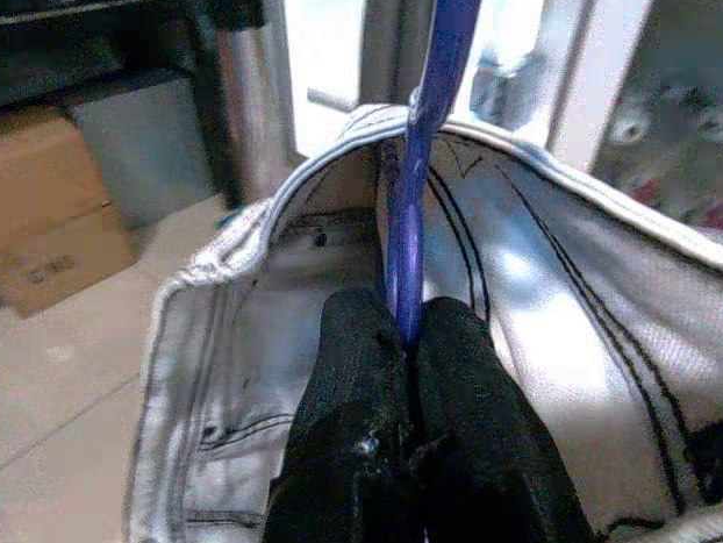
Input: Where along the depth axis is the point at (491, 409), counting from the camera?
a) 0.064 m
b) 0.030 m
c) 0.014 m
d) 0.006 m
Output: a
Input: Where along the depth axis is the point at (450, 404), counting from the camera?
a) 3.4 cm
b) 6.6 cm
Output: b
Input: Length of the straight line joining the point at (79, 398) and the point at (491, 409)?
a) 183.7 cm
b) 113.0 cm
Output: b
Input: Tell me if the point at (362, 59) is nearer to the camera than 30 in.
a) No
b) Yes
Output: a
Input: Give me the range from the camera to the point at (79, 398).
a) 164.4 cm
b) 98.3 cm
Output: b
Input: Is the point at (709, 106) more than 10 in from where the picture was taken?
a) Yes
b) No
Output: a
